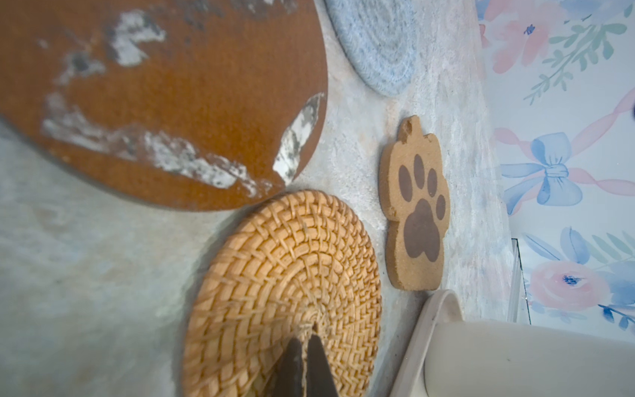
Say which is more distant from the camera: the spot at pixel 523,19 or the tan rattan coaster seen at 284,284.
The spot at pixel 523,19 is deeper.
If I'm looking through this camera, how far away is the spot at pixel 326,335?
Its depth is about 11.0 cm.
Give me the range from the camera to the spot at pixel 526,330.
Estimated at 17.0 cm.
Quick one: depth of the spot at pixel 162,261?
6.9 cm or so.
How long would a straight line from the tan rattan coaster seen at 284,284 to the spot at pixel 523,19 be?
56.2 cm or so.
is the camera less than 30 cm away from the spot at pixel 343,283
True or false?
True
